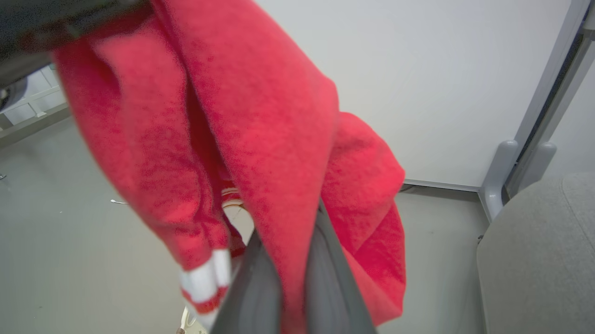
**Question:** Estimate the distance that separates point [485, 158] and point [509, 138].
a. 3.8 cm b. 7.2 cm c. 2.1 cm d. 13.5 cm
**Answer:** b. 7.2 cm

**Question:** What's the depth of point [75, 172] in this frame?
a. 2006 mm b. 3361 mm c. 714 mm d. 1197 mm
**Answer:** d. 1197 mm

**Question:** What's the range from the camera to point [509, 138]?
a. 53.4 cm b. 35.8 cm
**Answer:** a. 53.4 cm

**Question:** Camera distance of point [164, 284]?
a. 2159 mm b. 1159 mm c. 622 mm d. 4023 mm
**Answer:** c. 622 mm

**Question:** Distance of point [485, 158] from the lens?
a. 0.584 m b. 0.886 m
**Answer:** a. 0.584 m

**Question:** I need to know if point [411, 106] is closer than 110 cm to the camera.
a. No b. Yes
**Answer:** b. Yes

